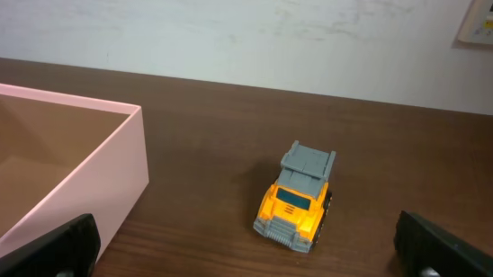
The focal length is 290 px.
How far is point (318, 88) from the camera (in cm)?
60.8
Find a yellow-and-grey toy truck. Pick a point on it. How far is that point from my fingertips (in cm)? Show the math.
Where the fingertips would meet: at (238, 230), depth ~ 9.5 cm
Yellow-and-grey toy truck: at (297, 197), depth ~ 27.2 cm
Ahead = object depth - fingertip depth = 27.2 - 9.5 = 17.7 cm
Right of the fingertips ~ 5.4 cm
Down from the fingertips ~ 3.5 cm
Total distance = sqrt(ahead**2 + right**2 + down**2) = sqrt(17.7**2 + 5.4**2 + 3.5**2) = 18.8 cm
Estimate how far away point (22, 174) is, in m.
0.339
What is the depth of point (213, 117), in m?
0.497
